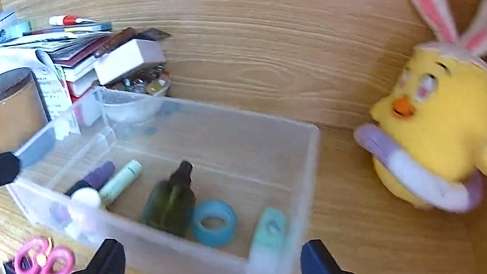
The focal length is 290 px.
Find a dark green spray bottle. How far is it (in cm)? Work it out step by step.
Position in the image: (173, 200)
Edges: (153, 188), (195, 203)
Apparent size = √((195 - 153)² + (203 - 188)²) = 45 px
Actual size ≈ 3.9 cm
Depth = focal length · actual size / apparent size = 290 · 3.9 / 45 = 25.1 cm
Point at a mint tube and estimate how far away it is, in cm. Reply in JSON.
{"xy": [270, 235], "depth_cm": 23.9}
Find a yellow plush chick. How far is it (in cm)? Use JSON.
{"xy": [444, 133], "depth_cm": 19.1}
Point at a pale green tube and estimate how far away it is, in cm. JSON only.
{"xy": [120, 181], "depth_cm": 28.5}
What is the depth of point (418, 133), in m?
0.212
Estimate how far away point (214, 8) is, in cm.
32.5
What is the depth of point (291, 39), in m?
0.325
